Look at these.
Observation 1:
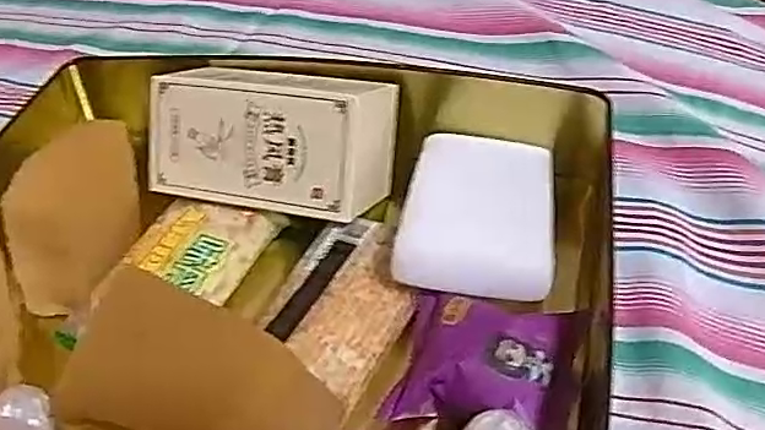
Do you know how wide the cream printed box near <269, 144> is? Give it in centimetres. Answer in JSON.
{"estimate_cm": 5.5}
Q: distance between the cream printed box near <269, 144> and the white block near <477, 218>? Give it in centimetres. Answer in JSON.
{"estimate_cm": 8.8}
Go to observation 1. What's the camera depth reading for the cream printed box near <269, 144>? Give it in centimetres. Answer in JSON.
{"estimate_cm": 28.9}
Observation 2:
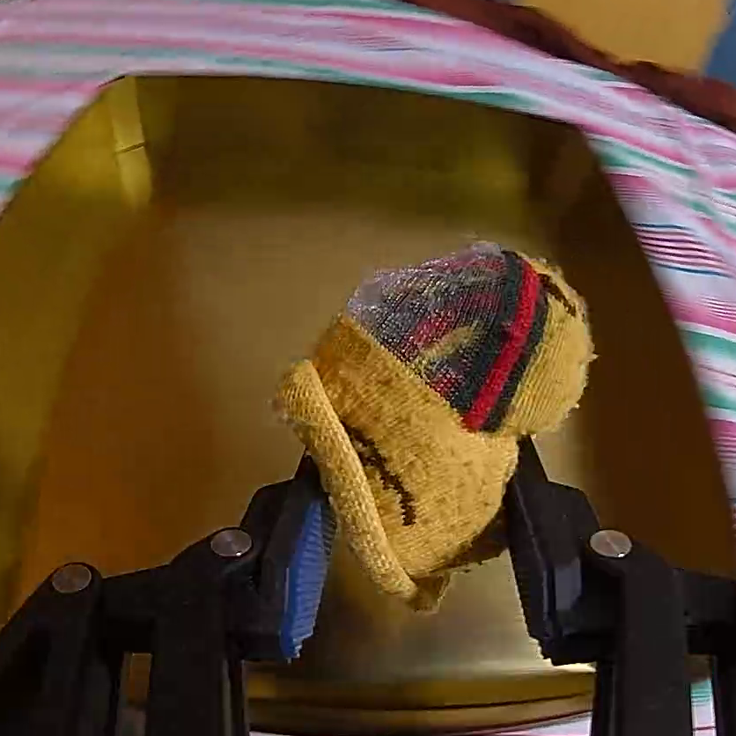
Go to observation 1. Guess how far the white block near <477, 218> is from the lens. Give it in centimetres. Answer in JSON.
{"estimate_cm": 28.1}
